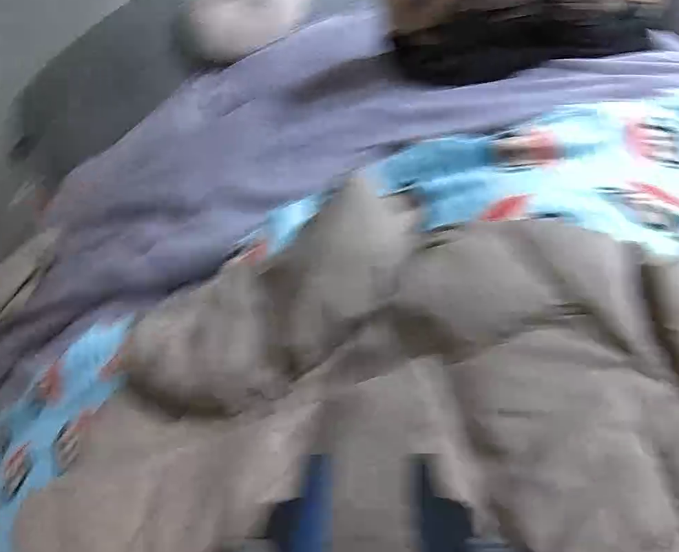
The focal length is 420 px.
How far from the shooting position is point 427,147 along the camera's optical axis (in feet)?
1.284

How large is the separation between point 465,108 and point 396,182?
18.4 cm

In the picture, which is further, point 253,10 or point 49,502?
point 253,10

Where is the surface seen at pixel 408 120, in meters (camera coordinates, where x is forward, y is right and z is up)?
(0.509, 0.083, 0.200)

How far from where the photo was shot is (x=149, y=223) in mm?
632

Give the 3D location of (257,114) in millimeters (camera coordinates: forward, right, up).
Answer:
(767, -157, 314)

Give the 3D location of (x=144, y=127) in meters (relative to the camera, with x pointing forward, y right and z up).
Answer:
(1.193, -0.611, 0.493)

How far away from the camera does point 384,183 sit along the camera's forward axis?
0.400 metres

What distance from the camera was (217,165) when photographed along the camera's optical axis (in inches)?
26.07

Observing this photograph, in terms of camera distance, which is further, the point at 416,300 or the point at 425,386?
the point at 416,300

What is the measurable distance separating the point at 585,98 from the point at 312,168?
1.149 feet

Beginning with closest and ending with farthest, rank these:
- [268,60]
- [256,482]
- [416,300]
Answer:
1. [256,482]
2. [416,300]
3. [268,60]

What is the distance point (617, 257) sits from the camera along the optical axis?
0.752ft

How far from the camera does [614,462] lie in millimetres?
148

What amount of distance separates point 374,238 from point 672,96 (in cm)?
41.9

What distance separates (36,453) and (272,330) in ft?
1.222

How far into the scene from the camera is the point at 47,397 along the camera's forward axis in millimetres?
422

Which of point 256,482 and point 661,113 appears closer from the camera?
point 256,482

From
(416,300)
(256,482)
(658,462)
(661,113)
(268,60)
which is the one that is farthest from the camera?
(268,60)

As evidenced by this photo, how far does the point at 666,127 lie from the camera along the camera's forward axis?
1.111 feet

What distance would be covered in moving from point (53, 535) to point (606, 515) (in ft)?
1.249

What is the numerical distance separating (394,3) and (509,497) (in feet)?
2.107

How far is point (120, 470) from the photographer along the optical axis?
0.254 metres
